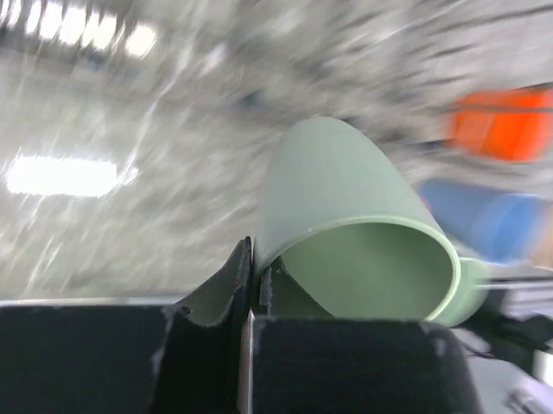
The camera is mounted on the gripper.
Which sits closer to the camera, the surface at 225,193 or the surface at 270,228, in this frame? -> The surface at 270,228
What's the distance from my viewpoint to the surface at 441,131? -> 0.456 m
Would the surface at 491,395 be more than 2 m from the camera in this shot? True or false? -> False
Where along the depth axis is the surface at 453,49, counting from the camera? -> 0.422 m
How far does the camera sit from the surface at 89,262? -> 0.352 m
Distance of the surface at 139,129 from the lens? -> 0.329 m
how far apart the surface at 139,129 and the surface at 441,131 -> 0.381 m
